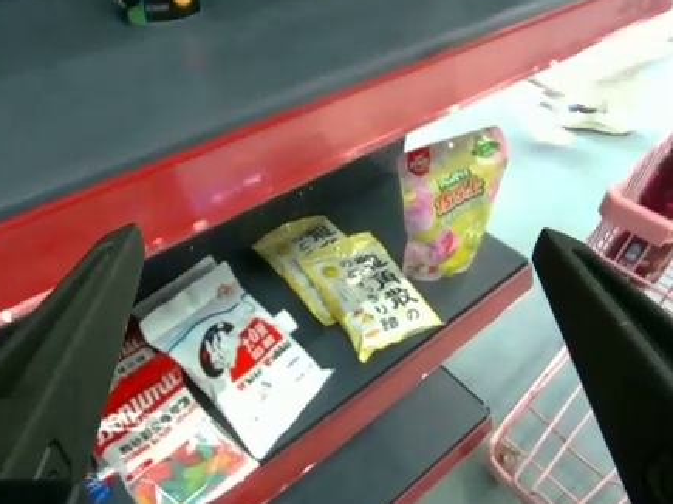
How far does the spot at (2, 316) lie from the point of view of this shot (cm)? -> 21.3 cm
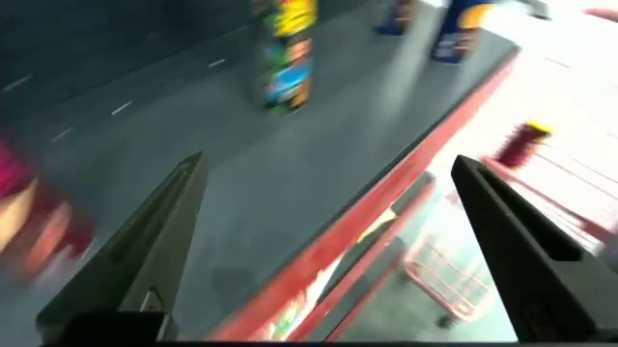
How far does the spot at (525, 128) lie from the point of view of this shot (cm)? -> 64.1 cm
